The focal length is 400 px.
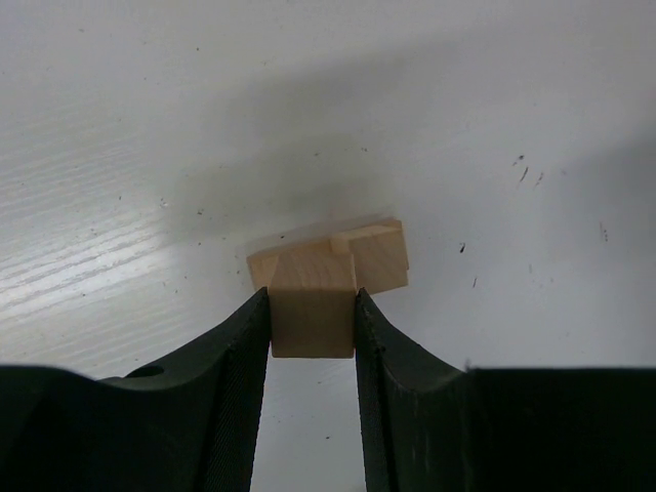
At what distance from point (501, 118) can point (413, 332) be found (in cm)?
15.1

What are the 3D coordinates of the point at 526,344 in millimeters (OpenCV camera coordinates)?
(144, 69, 291)

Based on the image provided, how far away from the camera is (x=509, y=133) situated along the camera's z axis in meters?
0.264

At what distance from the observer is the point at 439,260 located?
0.851ft

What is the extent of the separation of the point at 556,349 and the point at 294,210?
226mm

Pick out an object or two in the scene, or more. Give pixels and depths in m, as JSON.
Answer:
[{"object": "tan cube", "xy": [314, 318], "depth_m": 0.133}]

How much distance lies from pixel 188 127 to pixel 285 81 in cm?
5.7

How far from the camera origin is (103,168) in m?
0.195

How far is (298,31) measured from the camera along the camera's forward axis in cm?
21.5

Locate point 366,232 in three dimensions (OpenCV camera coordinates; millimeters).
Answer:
(19, -9, 202)

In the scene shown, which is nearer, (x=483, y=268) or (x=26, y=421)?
(x=26, y=421)

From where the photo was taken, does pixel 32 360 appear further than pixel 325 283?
Yes

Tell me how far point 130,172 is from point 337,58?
0.414ft

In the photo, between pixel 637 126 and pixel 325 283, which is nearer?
pixel 325 283

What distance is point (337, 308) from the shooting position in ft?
0.434

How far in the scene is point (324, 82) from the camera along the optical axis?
0.223 meters

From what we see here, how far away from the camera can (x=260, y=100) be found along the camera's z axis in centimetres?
21.4

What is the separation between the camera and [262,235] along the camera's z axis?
22.3cm
